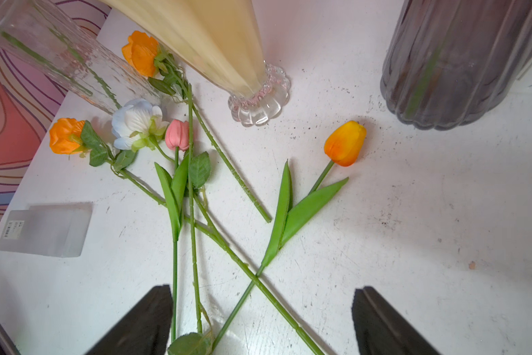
Q1. If I flick the orange tulip near <346, 143> sideways toward whichever left-or-right border of the image is farthest, does it go left or right?
A1. left

Q2. A lid slides in horizontally and hides the orange tulip near <346, 143> only after hiding the white flower near <137, 122>. From which side of the image does it enter: left or right?
A2. left

Q3. To reach the white flower near <137, 122> from the image centre, should the gripper move away from or towards the image's left edge?
A3. towards

